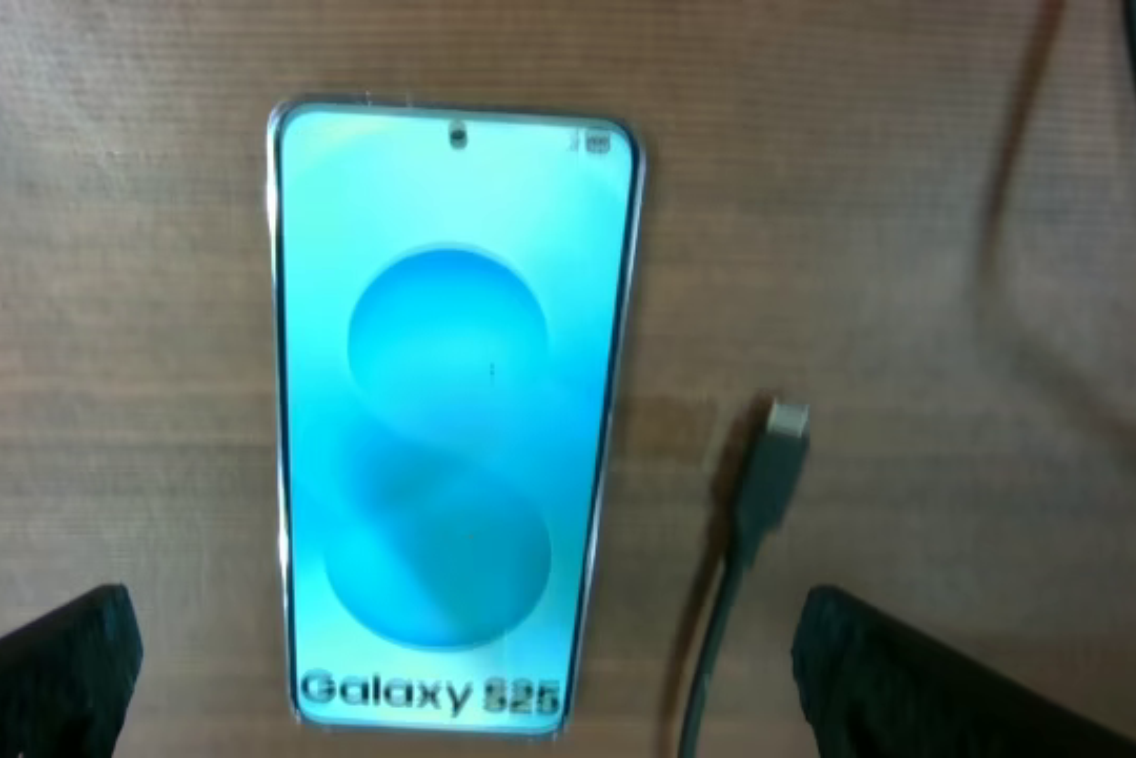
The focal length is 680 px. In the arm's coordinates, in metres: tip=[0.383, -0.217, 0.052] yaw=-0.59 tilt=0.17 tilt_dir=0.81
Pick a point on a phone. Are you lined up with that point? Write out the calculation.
Phone: pixel (453, 211)
Going straight down, the gripper lands at: (462, 468)
Offset right in the image ≈ -0.002 m
Offset up in the image ≈ 0.054 m
Image right, in the arm's axes = (cos(yaw), sin(yaw)) = (cos(-0.59), sin(-0.59)) = (0.831, -0.556)
Image up, in the arm's axes = (-sin(yaw), cos(yaw)) = (0.556, 0.831)
Move = offset right · image right + offset up · image up = -0.002 · (0.831, -0.556) + 0.054 · (0.556, 0.831) = (0.028, 0.046) m
Target = tip + move = (0.383, -0.217) + (0.028, 0.046) = (0.411, -0.171) m
Length of the move = √(0.028² + 0.046²) = 0.054 m
Lined up (within 0.02 m)? 0.054 ≥ 0.02, so no
